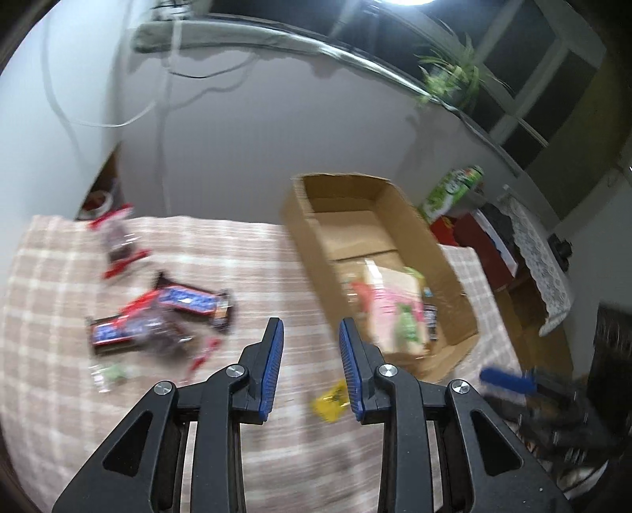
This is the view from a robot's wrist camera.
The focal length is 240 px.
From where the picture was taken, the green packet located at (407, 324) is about 22.2 cm away.
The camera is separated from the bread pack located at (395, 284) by 25.5 cm.
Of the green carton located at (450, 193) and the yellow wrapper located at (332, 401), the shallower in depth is the yellow wrapper.
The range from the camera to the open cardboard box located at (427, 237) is 30.9 cm.
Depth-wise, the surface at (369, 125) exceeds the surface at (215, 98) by 15.0 cm.
